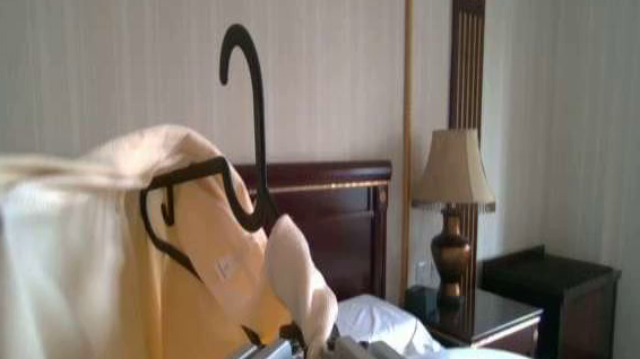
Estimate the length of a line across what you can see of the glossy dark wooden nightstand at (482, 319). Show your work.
Real size ≈ 56.4 cm
Opposite edges: (432, 314), (537, 326)
Size in the image = √((537 - 432)² + (326 - 314)²) = 106 px
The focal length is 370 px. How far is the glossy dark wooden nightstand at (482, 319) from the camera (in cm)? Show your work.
Distance from the camera = focal length · real size / size in the image = 370 · 56.4 / 106 = 196.9 cm
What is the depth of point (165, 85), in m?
1.485
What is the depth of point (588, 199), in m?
2.672
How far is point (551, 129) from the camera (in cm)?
284.6
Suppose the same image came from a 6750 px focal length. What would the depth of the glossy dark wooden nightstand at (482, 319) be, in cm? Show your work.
Distance from the camera = focal length · real size / size in the image = 6750 · 56.4 / 106 = 3591.5 cm
